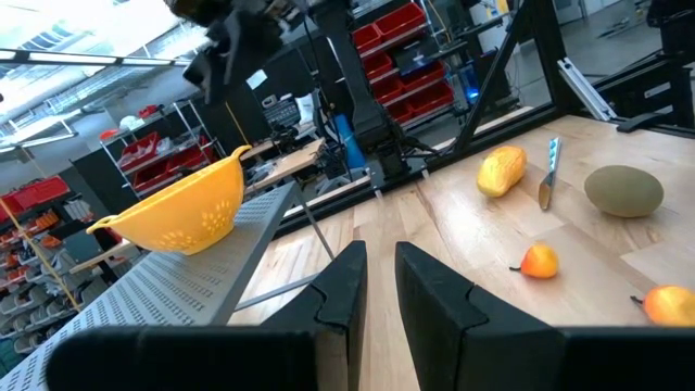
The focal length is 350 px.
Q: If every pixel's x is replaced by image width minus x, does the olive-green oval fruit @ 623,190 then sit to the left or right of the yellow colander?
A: Left.
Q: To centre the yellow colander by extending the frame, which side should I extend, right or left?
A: Left.
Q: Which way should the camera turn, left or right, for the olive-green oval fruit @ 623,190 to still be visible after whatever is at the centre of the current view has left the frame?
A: Right.
